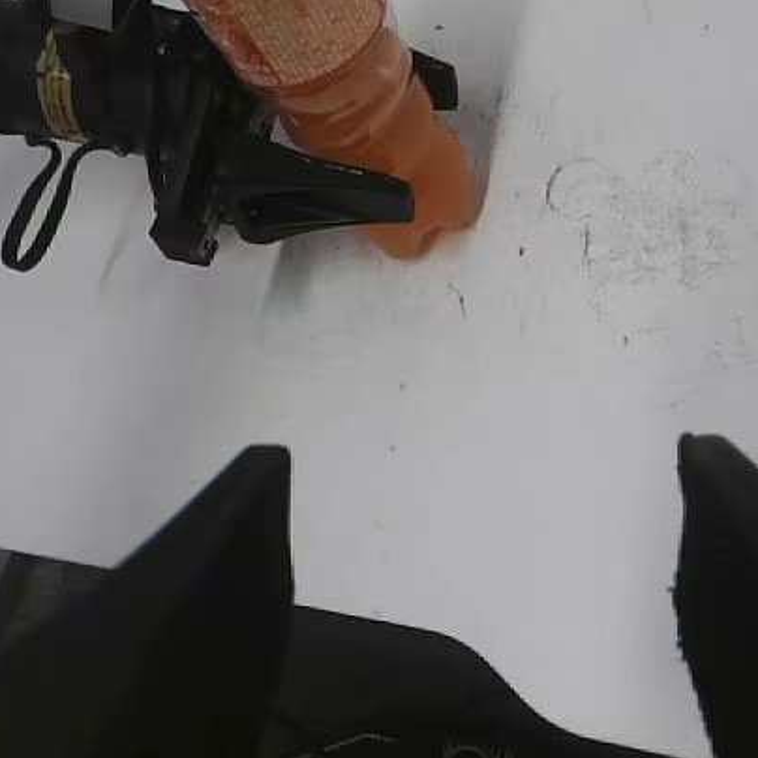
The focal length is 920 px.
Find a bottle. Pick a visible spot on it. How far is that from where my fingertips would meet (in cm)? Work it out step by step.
Where the fingertips would meet: pixel (485, 512), depth: about 12.1 cm
Bottle: pixel (312, 47), depth: about 28.1 cm
Ahead = object depth - fingertip depth = 28.1 - 12.1 = 16.0 cm
Right of the fingertips: about -5.4 cm
Down from the fingertips: about -10.8 cm
Distance = sqrt(ahead^2 + right^2 + down^2) = sqrt(16.0^2 + (-5.4)^2 + (-10.8)^2) = 20.0 cm
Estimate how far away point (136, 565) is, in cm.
8.8
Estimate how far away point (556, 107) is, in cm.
42.0
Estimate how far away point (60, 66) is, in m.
0.346
